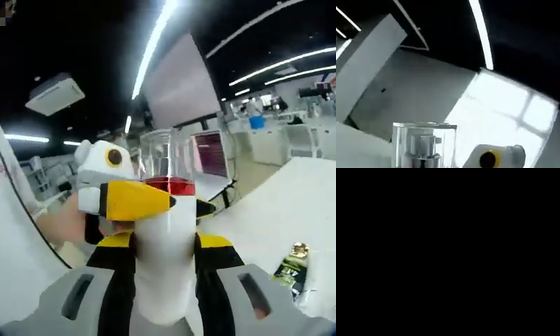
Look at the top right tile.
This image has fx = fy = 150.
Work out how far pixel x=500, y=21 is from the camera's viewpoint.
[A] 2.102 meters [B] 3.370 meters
A
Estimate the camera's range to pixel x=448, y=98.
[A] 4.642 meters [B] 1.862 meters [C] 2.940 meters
C
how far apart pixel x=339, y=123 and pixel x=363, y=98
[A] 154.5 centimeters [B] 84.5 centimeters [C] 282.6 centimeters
C
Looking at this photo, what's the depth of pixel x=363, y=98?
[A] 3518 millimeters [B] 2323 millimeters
A
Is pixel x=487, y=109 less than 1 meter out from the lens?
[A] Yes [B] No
B
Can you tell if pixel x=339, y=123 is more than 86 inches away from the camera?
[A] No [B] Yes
A
